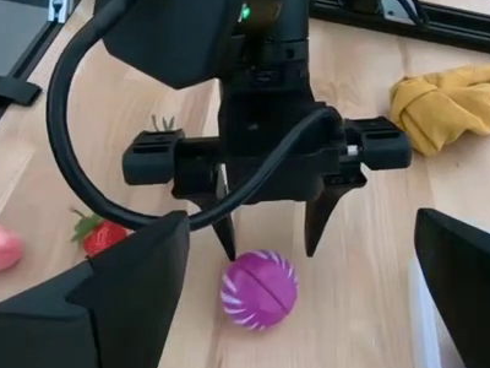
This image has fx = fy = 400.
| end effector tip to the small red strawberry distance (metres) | 0.219 |
